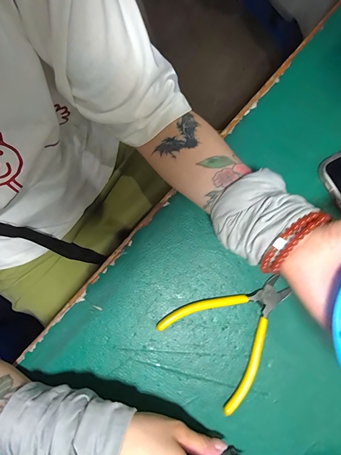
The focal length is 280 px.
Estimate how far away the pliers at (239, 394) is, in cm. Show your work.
Edges: (278, 275), (225, 416)
True size across the line of sight ≈ 16.0 cm
Apparent size = √((278 − 225)² + (416 − 275)²) = 151 px
Depth = focal length × true size ÷ apparent size = 280 × 16.0 ÷ 151 = 29.7 cm
